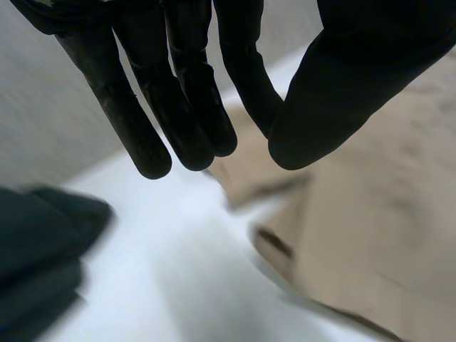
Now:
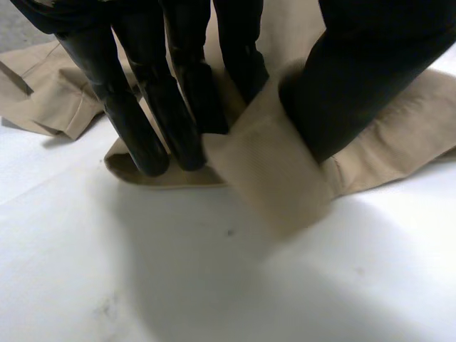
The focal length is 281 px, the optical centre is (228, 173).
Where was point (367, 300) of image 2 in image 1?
out of view
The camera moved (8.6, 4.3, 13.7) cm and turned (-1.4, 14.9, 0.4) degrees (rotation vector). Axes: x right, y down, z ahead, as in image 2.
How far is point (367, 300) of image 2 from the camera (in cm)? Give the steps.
In image 1: out of view, so can't triangulate
Depth ≈ 19.1 cm
